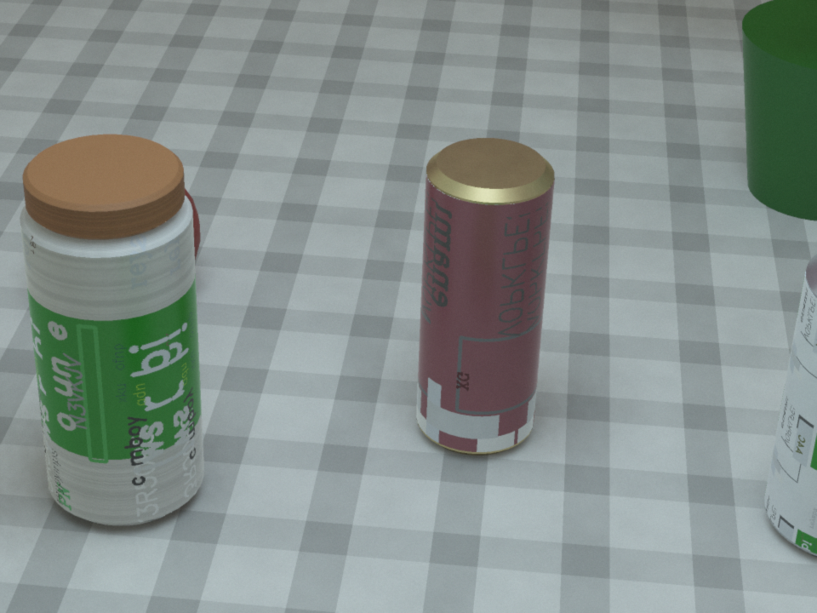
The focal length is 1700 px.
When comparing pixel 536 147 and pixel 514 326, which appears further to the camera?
pixel 536 147

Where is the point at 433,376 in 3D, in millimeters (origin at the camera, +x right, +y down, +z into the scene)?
(11, 30, 737)

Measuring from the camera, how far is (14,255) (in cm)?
88.5

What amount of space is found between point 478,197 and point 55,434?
0.195m

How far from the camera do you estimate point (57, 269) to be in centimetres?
63.6

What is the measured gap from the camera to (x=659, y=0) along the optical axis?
1.202 m

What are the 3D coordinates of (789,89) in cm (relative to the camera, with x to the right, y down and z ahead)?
(20.0, -11.4, 89.7)

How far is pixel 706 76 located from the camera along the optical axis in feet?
3.600

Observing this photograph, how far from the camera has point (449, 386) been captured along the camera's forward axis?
73.3 centimetres

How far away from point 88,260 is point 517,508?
215 mm

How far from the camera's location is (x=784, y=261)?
2.962 feet

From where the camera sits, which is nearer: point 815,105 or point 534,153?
point 534,153

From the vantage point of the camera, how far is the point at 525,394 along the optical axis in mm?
742

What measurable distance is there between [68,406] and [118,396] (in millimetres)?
22

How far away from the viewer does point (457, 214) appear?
27.07 inches

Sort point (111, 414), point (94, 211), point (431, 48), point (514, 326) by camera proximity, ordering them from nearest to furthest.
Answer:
point (94, 211) → point (111, 414) → point (514, 326) → point (431, 48)

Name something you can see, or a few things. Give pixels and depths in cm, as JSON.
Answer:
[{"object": "can", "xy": [482, 294], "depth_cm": 70.3}]

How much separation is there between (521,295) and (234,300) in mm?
199
